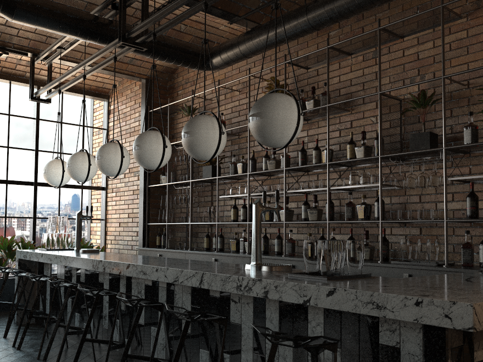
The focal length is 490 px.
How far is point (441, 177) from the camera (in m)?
4.004
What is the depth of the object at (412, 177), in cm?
411.1
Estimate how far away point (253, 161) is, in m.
5.780
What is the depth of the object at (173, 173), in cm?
714.1
